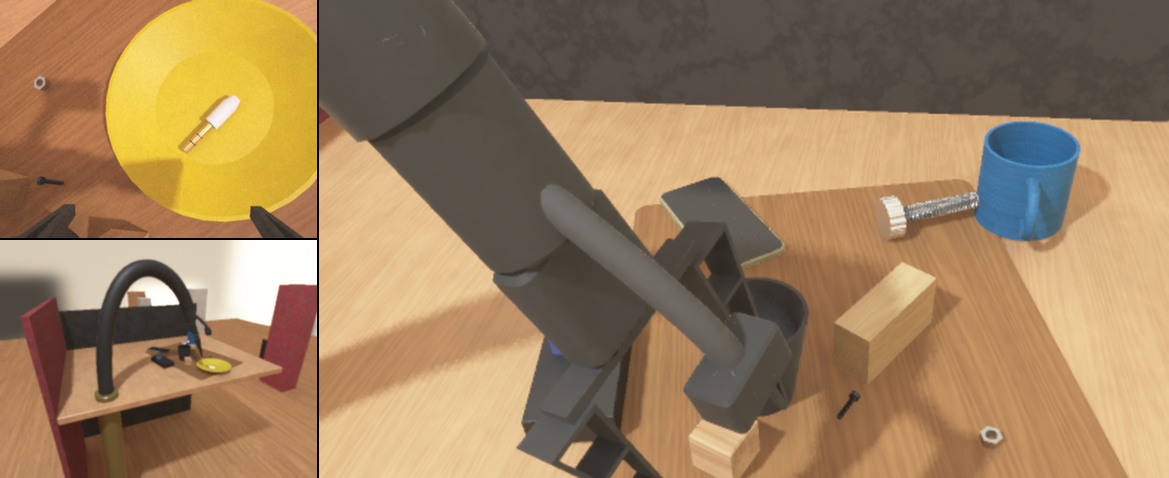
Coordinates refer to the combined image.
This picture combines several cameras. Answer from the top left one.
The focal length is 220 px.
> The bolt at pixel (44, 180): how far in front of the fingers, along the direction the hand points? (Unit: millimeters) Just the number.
102
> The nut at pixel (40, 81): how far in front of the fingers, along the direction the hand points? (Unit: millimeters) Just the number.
142
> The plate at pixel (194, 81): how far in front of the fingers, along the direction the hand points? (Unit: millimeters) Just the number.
101
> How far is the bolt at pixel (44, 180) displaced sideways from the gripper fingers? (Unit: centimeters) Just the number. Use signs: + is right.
-11.0
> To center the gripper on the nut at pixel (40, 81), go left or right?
left
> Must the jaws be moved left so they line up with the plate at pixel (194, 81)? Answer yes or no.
no
